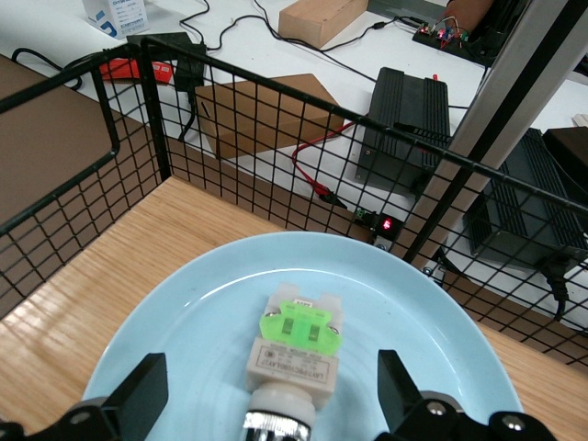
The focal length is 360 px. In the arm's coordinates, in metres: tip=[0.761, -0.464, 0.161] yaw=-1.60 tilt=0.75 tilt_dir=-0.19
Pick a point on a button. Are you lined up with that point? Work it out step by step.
Button: pixel (297, 348)
Where the gripper would land, going straight down: (274, 359)
Offset right in the image ≈ 0.008 m
Offset up in the image ≈ -0.001 m
Image right, in the arm's axes = (cos(yaw), sin(yaw)) = (cos(-1.60), sin(-1.60)) = (-0.029, -1.000)
Image up, in the arm's axes = (-sin(yaw), cos(yaw)) = (1.000, -0.029)
Move = offset right × image right + offset up × image up = 0.008 × (-0.029, -1.000) + (-0.001) × (1.000, -0.029) = (-0.001, -0.008) m
New position = tip + move = (0.761, -0.464) + (-0.001, -0.008) = (0.760, -0.472) m
Distance to move = √((-0.001)² + (-0.008)²) = 0.008 m
Lined up (within 0.02 m)? 0.008 < 0.02, so yes
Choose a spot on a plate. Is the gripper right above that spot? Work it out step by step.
Plate: pixel (183, 317)
Where the gripper would land, going straight down: (274, 359)
Offset right in the image ≈ -0.046 m
Offset up in the image ≈ 0.021 m
Image right, in the arm's axes = (cos(yaw), sin(yaw)) = (cos(-1.60), sin(-1.60)) = (-0.029, -1.000)
Image up, in the arm's axes = (-sin(yaw), cos(yaw)) = (1.000, -0.029)
Move = offset right × image right + offset up × image up = -0.046 × (-0.029, -1.000) + 0.021 × (1.000, -0.029) = (0.022, 0.045) m
New position = tip + move = (0.761, -0.464) + (0.022, 0.045) = (0.783, -0.419) m
Distance to move = √(0.022² + 0.045²) = 0.050 m
Lined up (within 0.02 m)? 0.050 ≥ 0.02, so no
